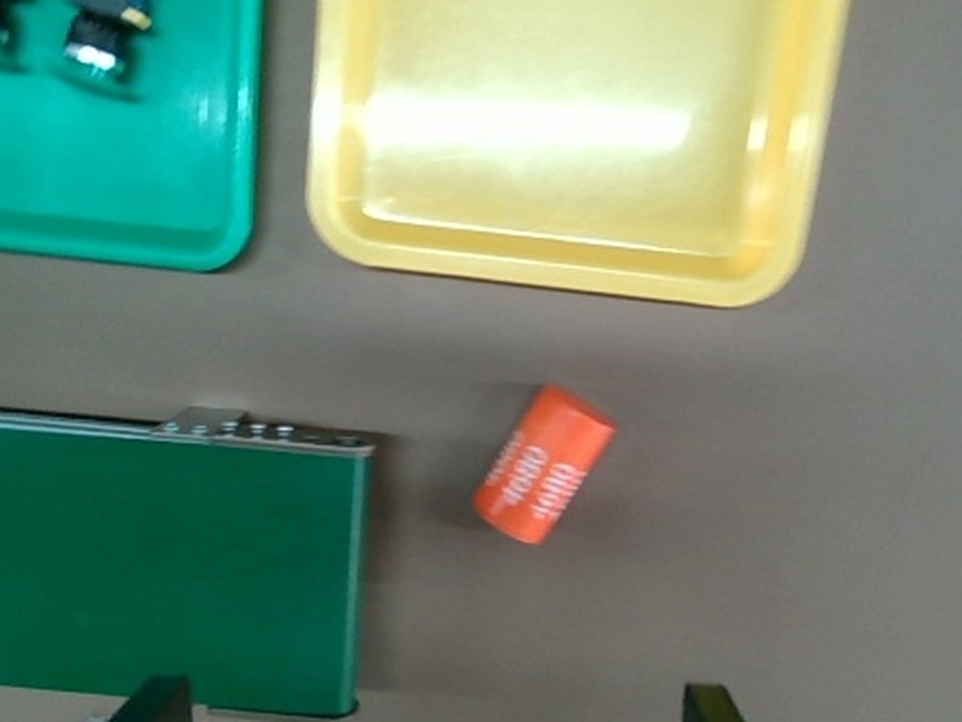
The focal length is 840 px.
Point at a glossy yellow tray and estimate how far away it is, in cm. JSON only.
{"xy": [578, 70], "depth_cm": 45.4}
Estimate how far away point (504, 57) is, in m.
0.453
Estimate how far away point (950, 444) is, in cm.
49.2
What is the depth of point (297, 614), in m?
0.453
